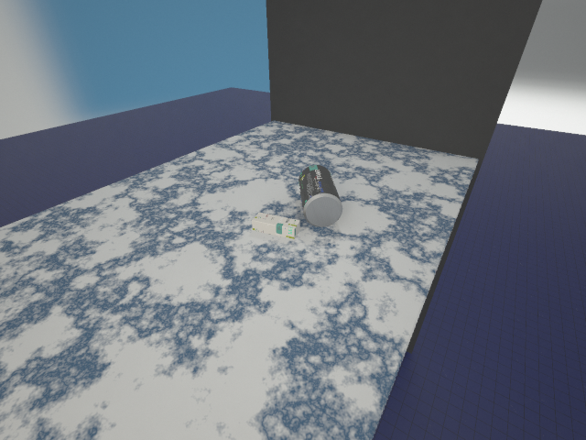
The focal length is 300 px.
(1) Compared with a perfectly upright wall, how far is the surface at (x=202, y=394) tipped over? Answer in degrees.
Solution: 90
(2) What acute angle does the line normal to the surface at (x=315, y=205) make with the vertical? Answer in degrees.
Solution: 89
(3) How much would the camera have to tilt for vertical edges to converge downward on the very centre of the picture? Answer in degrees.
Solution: 56
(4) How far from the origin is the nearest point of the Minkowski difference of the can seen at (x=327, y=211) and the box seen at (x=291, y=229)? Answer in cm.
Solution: 1.1
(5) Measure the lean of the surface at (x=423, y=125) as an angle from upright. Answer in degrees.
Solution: 0
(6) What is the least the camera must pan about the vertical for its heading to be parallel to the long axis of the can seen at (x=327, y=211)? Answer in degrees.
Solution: 3
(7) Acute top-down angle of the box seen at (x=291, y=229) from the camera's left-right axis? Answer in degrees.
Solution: 20
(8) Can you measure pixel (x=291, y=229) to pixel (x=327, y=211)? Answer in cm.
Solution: 6.8
